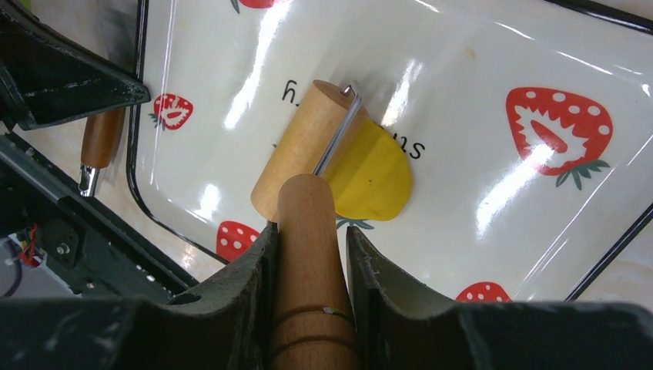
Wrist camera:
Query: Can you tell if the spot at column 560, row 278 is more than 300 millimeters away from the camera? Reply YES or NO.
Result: NO
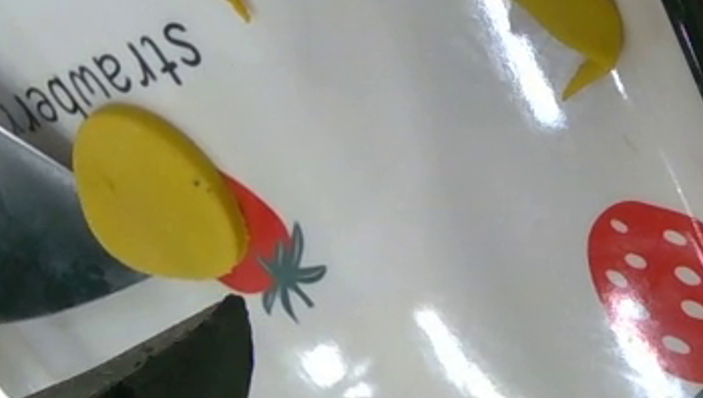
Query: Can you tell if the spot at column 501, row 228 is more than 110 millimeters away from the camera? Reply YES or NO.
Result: YES
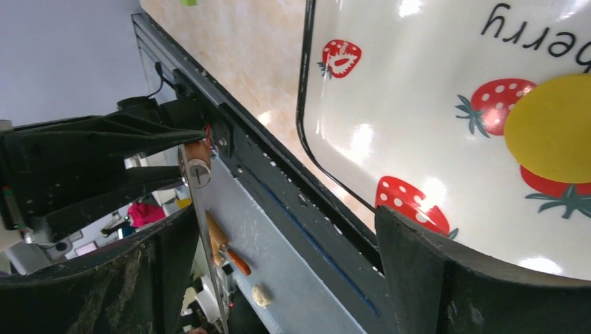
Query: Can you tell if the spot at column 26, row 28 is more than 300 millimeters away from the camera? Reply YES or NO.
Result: YES
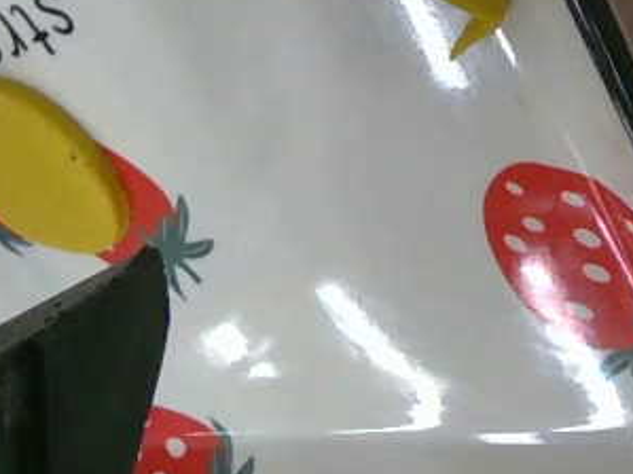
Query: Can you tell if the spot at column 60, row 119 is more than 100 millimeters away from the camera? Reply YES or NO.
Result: YES
